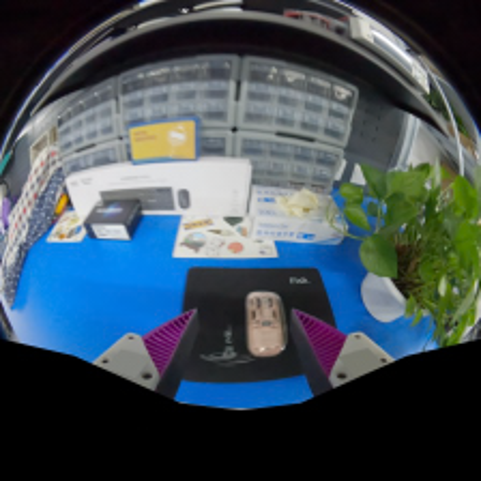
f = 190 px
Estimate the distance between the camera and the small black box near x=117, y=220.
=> 35.0 cm.
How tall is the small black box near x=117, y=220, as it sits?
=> Its top is 5.6 cm up.
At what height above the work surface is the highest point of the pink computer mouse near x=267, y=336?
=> It reaches 2.8 cm.
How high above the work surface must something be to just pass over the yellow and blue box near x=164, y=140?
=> Its top is 23.0 cm up.
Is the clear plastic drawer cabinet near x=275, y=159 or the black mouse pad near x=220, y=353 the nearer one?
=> The black mouse pad is closer.
